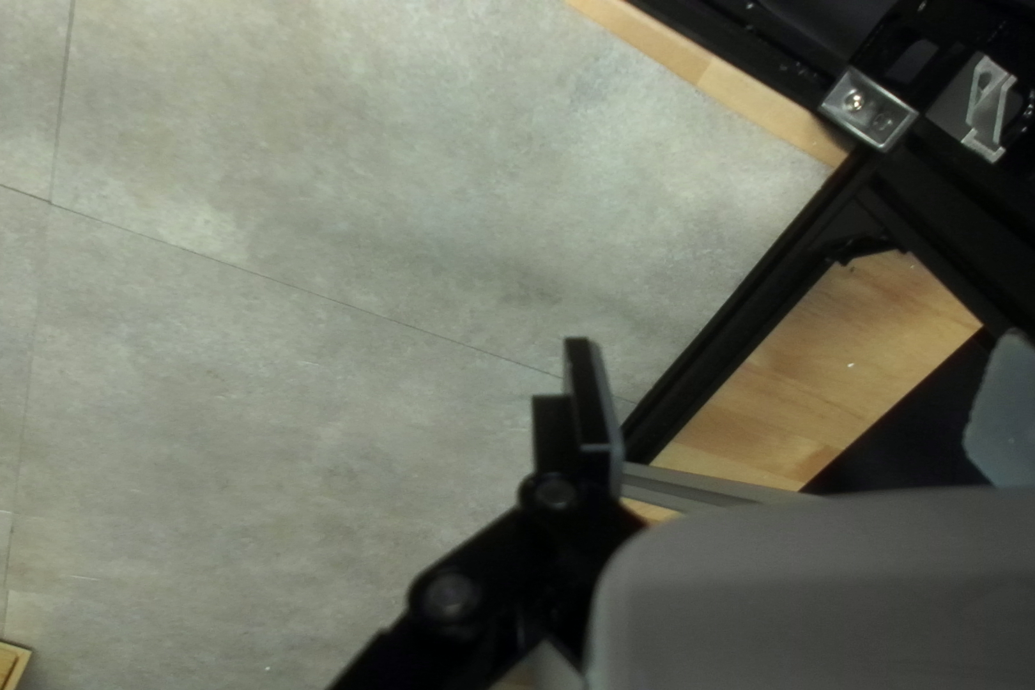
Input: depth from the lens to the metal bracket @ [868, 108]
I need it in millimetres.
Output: Around 293 mm.
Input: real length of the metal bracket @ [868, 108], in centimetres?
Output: Best guess, 3.5 cm.
